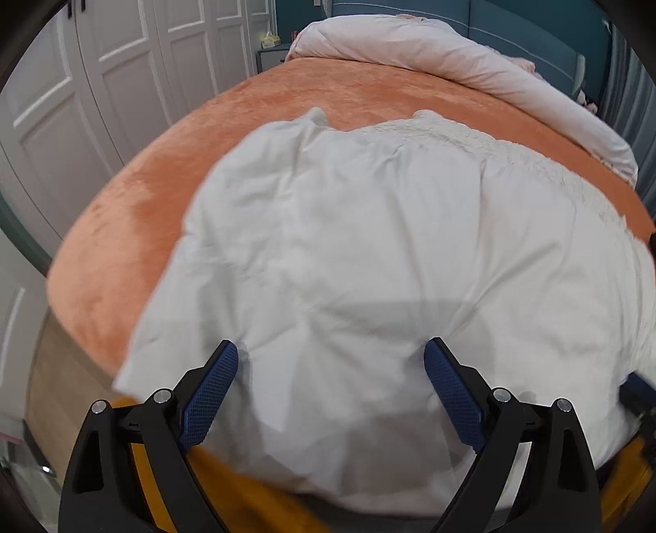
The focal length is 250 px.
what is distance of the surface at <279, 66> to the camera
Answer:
Somewhere near 0.622 m.
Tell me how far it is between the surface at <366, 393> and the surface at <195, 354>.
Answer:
Roughly 0.085 m.
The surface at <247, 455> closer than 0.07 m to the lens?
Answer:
no
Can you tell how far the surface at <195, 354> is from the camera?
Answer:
It's 0.112 m away.
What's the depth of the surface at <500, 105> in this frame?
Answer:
0.534 m or so.
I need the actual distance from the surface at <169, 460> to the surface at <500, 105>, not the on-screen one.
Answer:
I get 0.967 m.
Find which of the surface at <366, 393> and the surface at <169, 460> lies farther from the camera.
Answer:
The surface at <366, 393> is the farther one.
